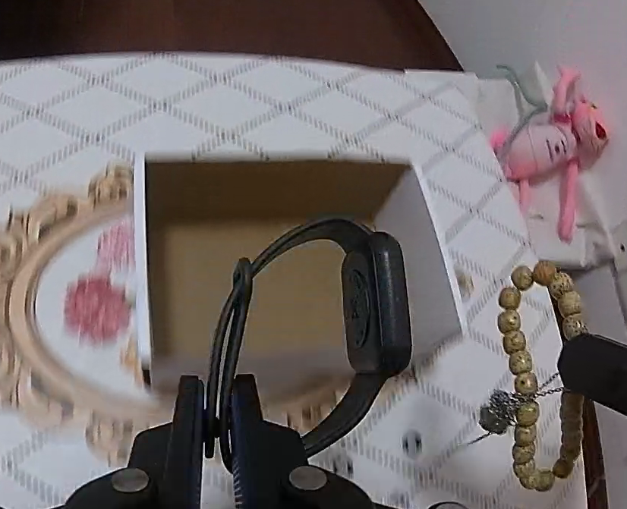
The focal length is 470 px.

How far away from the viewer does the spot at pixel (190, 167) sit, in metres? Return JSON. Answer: {"result_m": 0.262}
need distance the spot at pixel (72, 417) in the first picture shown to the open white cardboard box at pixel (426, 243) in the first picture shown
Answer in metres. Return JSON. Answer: {"result_m": 0.241}
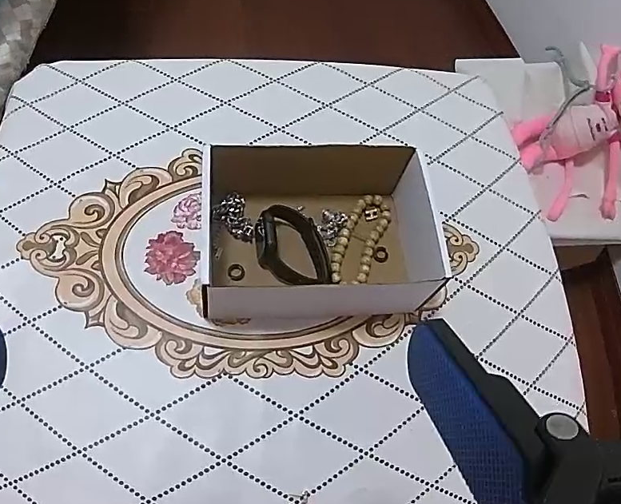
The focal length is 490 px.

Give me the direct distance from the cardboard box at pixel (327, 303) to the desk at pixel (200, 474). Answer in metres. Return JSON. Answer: {"result_m": 0.158}
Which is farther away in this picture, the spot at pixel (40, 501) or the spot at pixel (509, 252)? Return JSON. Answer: {"result": "spot at pixel (509, 252)"}
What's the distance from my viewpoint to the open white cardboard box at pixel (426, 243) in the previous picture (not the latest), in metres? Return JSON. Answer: {"result_m": 0.292}
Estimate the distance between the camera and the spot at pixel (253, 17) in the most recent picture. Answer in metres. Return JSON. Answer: {"result_m": 1.203}
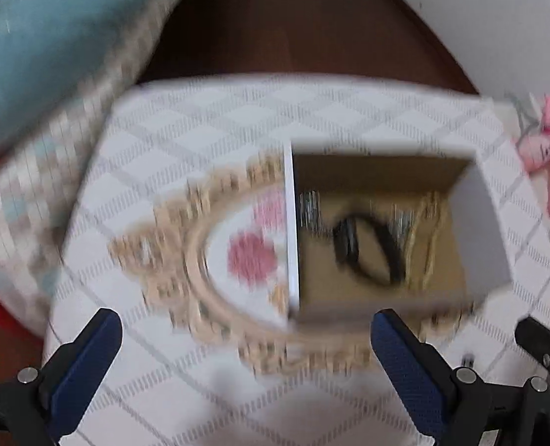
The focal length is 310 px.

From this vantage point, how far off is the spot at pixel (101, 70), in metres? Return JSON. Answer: {"result_m": 0.382}
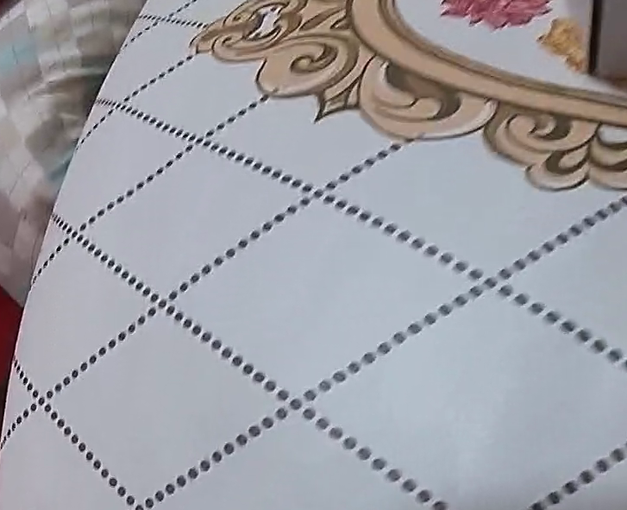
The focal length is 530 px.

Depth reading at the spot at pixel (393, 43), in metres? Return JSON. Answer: {"result_m": 0.195}
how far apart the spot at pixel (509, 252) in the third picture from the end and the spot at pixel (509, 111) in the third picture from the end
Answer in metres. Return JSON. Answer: {"result_m": 0.560}
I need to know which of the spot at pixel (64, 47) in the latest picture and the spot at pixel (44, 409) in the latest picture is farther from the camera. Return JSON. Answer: {"result": "spot at pixel (64, 47) in the latest picture"}
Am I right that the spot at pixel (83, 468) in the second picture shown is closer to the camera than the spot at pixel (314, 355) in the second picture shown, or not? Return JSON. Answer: {"result": true}
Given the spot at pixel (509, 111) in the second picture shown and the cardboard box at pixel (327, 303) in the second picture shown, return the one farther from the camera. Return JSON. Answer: {"result": "spot at pixel (509, 111) in the second picture shown"}
